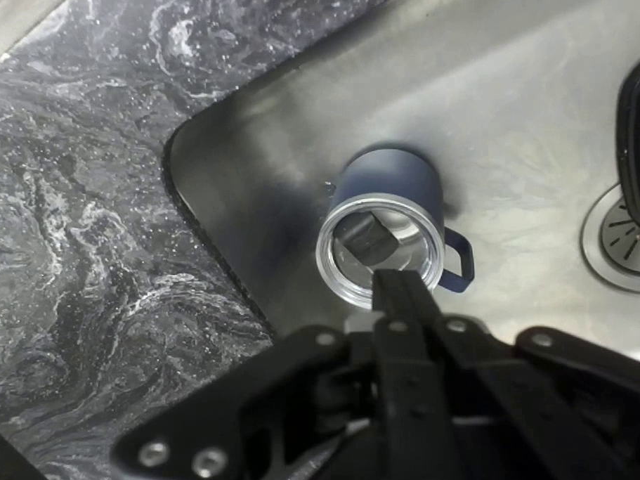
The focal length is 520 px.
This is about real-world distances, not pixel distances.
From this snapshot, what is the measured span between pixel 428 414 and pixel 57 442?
1.788 feet

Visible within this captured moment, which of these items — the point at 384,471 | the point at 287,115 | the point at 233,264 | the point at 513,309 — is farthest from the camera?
the point at 513,309

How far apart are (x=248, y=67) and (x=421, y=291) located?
0.578 feet

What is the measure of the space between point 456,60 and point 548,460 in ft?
1.160

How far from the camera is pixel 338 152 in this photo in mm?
439

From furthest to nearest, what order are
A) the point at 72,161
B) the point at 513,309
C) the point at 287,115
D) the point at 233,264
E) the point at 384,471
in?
1. the point at 513,309
2. the point at 287,115
3. the point at 233,264
4. the point at 72,161
5. the point at 384,471

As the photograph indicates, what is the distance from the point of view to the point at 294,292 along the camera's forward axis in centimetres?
44.5

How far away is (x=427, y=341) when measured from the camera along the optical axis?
12.7 centimetres

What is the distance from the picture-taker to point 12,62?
0.301m

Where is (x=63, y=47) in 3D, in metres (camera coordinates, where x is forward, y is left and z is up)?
(0.289, 0.145, 0.109)

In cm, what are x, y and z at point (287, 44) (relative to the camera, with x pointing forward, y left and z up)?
(26.4, 1.7, 10.0)

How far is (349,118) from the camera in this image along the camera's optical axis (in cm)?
42.1

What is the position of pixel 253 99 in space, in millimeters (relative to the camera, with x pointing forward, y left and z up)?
(405, 53, 111)

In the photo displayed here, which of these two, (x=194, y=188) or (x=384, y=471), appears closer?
(x=384, y=471)

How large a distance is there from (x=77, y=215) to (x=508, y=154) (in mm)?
327

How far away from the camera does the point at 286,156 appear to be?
1.459 feet

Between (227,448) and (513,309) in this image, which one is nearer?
(227,448)

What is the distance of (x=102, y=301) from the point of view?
1.286 feet

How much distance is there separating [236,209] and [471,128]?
195mm

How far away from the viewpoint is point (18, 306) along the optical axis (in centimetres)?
41.5

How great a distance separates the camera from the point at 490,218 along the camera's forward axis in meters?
0.444

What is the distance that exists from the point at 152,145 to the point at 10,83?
93mm

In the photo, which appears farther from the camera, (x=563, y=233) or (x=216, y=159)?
(x=563, y=233)
